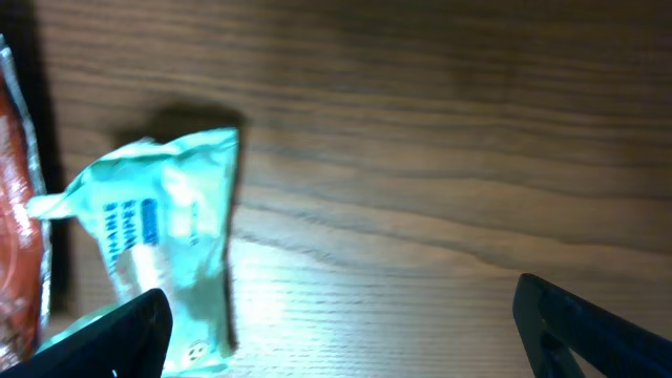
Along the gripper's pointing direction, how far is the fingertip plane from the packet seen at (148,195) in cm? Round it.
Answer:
approximately 5 cm
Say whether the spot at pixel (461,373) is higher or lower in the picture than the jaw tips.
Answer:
lower
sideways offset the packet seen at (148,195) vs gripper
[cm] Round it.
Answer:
left: 7 cm
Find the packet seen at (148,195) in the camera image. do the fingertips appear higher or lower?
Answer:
lower
